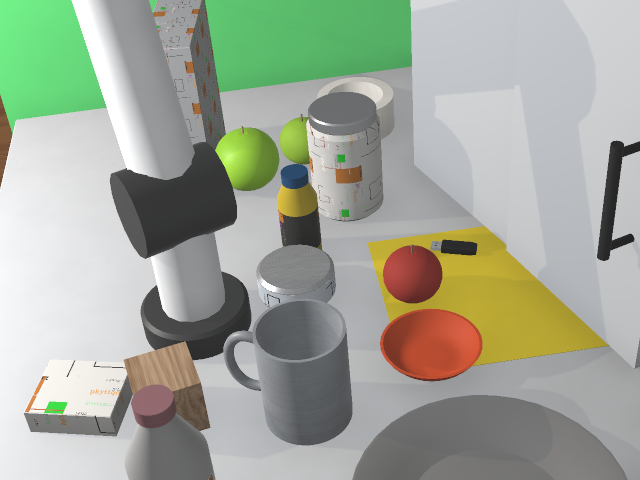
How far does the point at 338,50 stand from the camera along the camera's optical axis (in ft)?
4.73

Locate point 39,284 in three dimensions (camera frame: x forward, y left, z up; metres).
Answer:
(1.117, 0.323, -0.051)

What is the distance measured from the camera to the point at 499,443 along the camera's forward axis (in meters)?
0.87

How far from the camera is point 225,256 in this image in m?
1.13

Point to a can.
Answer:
(296,275)

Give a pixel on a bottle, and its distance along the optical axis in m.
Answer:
(298, 208), 1.064 m

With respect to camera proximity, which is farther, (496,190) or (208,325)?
(496,190)

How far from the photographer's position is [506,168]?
3.455ft

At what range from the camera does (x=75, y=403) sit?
921 millimetres

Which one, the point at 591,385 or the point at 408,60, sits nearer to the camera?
the point at 591,385

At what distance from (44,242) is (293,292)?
0.35 meters

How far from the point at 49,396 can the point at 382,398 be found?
32.0cm

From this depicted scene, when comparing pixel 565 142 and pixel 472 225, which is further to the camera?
pixel 472 225

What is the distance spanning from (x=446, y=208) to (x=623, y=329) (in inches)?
12.08

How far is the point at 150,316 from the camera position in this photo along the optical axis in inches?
39.49

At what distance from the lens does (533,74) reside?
3.061 feet

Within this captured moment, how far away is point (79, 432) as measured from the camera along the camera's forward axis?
0.92 m

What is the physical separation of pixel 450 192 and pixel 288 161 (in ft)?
0.75

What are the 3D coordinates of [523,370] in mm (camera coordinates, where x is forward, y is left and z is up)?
(949, -199, -128)
